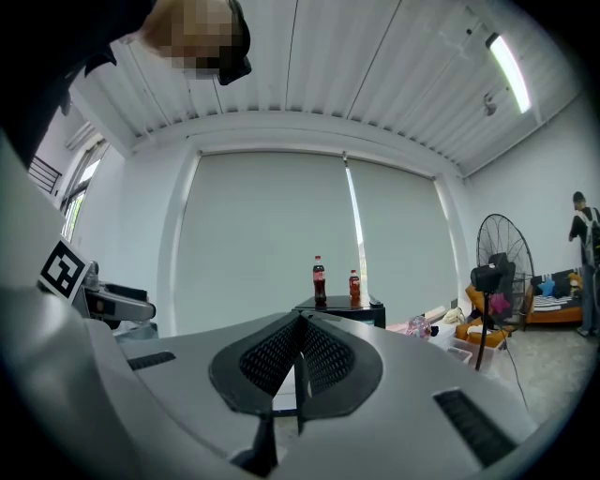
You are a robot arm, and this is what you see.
Prompt: Camera-wise, pixel x=276, y=288 or pixel x=341, y=166, which is closer?
Response: pixel x=276, y=288

Prompt: Which one is more distant from the lens: pixel x=230, y=294 or pixel x=334, y=303?
Response: pixel x=230, y=294

Prompt: Pixel x=205, y=158 — depth?
Response: 125.0 cm

